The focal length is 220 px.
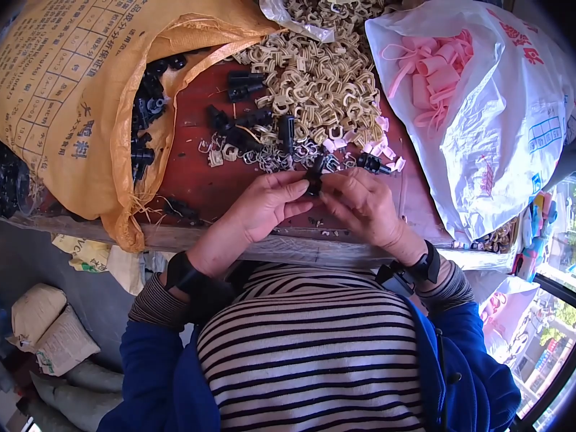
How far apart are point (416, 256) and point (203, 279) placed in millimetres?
267

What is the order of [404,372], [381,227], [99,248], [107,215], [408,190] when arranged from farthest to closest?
[99,248], [408,190], [107,215], [381,227], [404,372]

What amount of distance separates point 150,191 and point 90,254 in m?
0.98

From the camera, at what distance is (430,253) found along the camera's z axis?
253 mm

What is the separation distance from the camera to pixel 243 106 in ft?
1.01

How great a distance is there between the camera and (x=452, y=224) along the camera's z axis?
1.150ft

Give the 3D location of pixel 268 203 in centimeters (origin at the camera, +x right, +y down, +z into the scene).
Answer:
(-2.2, -1.5, 25.5)

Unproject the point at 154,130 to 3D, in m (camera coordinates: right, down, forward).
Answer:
(-0.216, -0.143, 0.298)

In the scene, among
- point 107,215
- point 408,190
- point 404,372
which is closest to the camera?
point 404,372

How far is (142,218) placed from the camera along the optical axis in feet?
0.96

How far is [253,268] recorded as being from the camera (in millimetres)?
347

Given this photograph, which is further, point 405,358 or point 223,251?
point 223,251

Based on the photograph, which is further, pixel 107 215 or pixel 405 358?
pixel 107 215

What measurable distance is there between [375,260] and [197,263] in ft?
0.88

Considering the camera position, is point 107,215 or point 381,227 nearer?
point 381,227

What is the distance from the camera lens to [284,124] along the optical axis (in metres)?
0.27

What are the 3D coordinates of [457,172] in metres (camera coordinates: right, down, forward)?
(0.306, -0.080, 0.307)

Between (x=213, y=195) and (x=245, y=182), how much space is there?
5.2 centimetres

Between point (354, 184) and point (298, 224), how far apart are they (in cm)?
13.5

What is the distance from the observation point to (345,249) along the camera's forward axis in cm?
32.7

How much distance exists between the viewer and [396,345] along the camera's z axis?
14.3 cm

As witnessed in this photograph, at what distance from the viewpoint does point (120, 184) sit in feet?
0.74

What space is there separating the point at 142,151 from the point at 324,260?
32.3 centimetres
